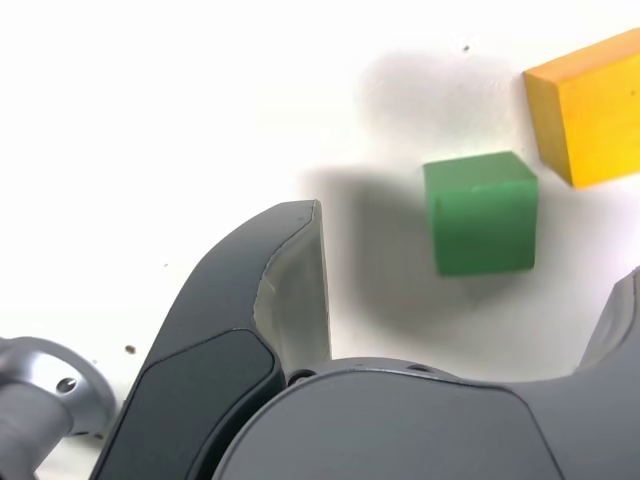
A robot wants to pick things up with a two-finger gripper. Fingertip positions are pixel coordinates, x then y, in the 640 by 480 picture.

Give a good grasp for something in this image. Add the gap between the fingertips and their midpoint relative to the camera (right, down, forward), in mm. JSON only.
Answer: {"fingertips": [[393, 185], [549, 223]], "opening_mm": 73, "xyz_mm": [71, -17, 180]}

